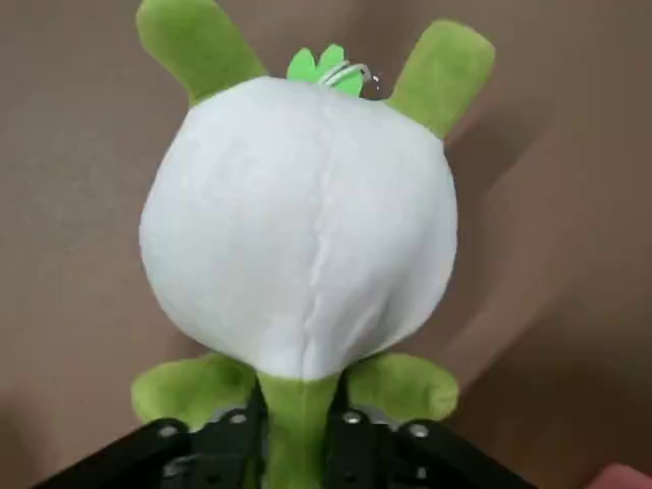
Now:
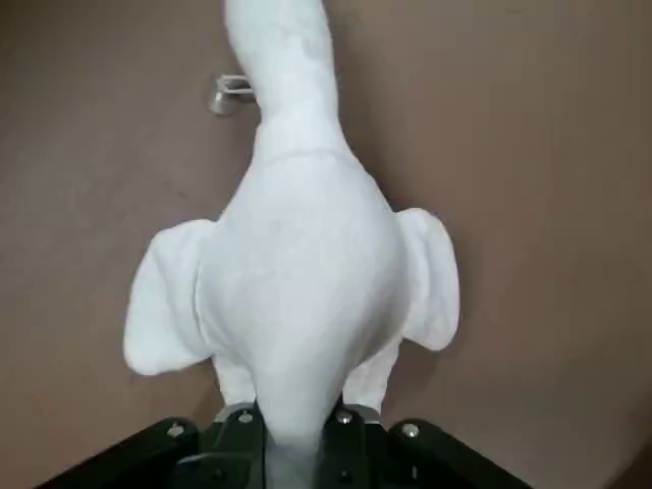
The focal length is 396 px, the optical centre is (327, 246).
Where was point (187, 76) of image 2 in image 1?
out of view
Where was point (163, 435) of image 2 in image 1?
on the gripper
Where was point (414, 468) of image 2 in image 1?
on the gripper
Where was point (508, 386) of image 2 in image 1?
out of view
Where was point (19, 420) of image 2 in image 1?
out of view
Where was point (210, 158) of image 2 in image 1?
out of view
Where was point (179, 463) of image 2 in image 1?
on the gripper
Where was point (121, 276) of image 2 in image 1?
out of view
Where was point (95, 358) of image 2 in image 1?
out of view
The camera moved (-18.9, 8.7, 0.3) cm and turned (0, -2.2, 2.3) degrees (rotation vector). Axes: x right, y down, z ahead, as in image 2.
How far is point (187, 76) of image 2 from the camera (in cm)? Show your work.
In image 1: out of view, so can't triangulate
Depth by eye ≈ 22.3 cm
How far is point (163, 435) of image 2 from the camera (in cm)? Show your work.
In image 1: it moves with the camera, so can't triangulate
Depth by eye ≈ 10.0 cm
